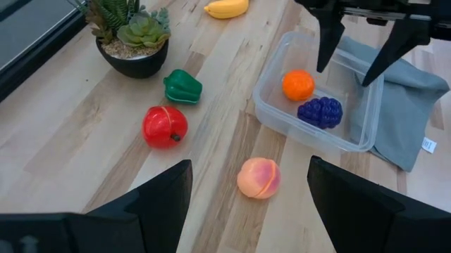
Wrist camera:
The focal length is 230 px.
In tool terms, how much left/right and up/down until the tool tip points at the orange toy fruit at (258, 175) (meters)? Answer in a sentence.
Move 0.027 m right and 0.093 m down.
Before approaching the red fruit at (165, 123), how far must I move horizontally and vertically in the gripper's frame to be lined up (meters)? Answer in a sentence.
Move 0.088 m left and 0.035 m down.
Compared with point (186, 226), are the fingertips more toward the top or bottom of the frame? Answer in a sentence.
The fingertips are nearer the top of the frame than point (186, 226).
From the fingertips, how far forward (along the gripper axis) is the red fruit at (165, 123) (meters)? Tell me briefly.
Approximately 0.172 m.
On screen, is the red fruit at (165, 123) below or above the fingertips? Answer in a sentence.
In the shot, the red fruit at (165, 123) is above the fingertips.
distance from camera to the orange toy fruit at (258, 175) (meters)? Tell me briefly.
About 0.278 m.
